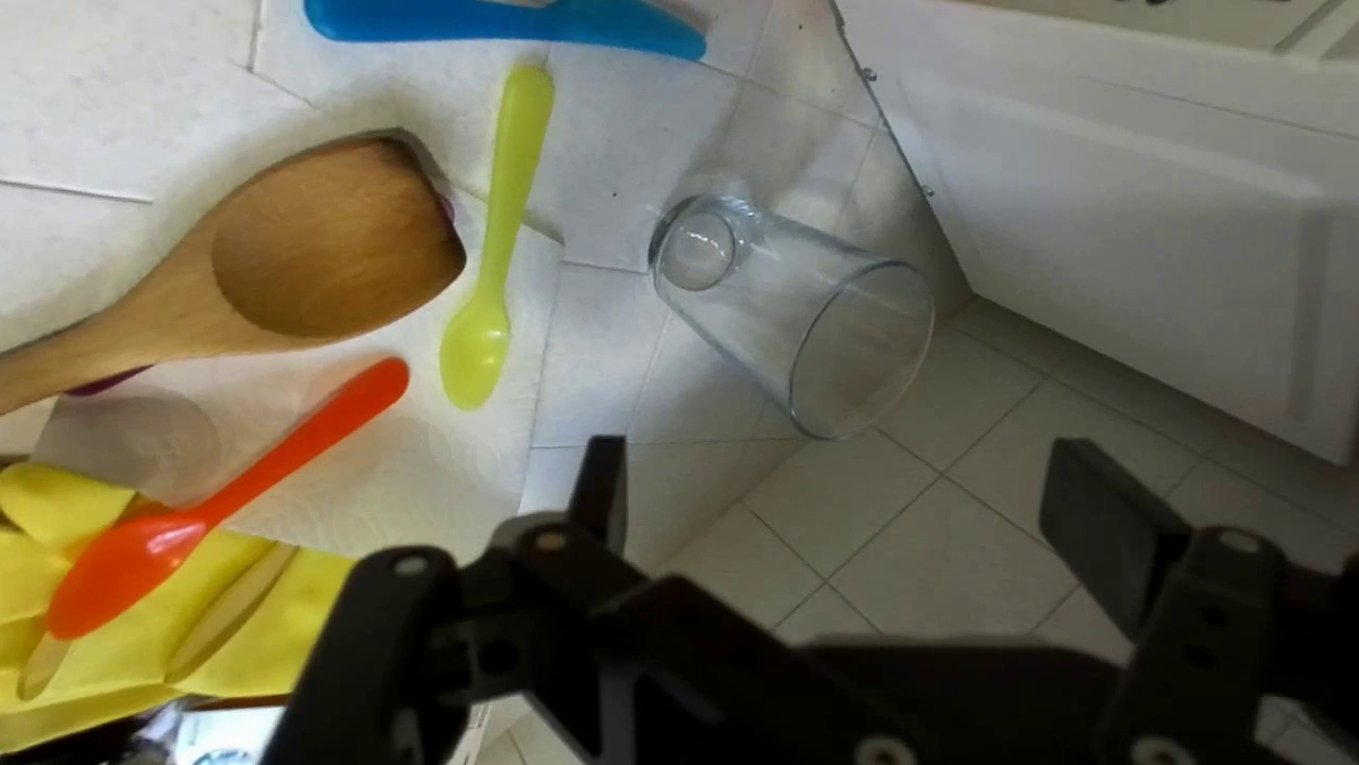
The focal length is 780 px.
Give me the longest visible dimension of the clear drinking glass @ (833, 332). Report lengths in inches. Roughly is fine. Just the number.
6

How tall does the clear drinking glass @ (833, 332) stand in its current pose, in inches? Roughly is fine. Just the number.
5

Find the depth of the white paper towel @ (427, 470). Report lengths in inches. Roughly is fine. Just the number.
15

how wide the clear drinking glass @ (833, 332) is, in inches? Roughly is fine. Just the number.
3

